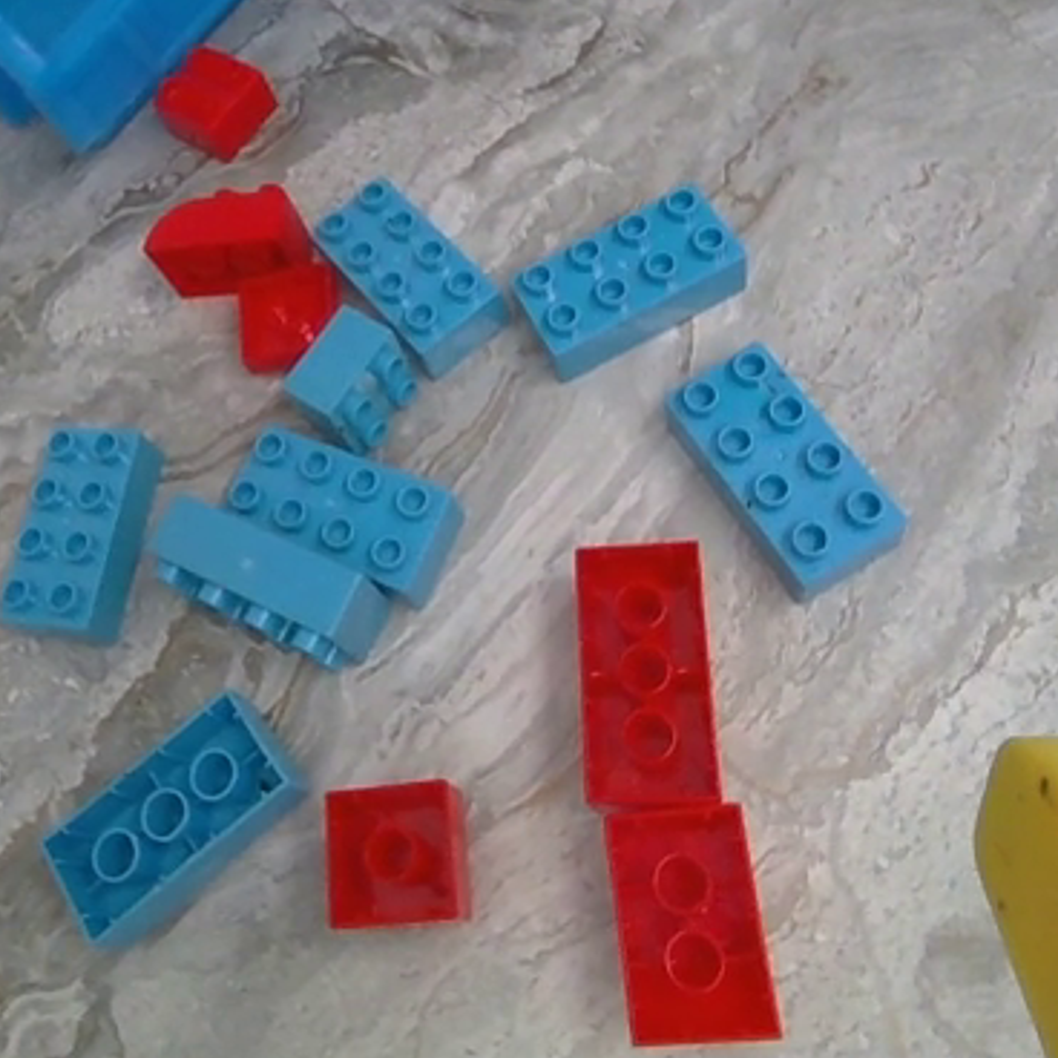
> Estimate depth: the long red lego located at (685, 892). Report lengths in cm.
25.5 cm from the camera.
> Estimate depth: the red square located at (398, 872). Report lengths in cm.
27.2 cm from the camera.
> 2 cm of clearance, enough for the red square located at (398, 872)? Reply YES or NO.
NO
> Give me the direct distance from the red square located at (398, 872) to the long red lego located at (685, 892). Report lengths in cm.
Close to 6.8 cm.
